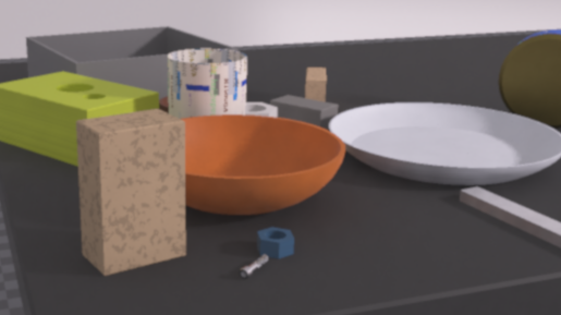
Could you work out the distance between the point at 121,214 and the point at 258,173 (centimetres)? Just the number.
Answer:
17.3
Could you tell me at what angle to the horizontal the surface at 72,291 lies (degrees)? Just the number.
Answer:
0
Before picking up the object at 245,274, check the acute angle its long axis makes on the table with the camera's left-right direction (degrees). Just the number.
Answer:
62
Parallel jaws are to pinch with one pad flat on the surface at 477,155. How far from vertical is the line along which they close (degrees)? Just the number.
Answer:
0
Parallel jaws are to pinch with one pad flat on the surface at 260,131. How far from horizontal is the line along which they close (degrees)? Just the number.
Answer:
25
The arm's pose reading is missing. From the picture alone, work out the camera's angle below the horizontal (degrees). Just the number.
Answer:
18
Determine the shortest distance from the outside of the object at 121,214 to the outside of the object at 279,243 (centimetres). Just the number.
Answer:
4.2
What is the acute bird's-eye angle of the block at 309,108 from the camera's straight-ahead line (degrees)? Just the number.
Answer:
55
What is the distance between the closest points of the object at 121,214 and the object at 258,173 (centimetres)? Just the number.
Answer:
1.1
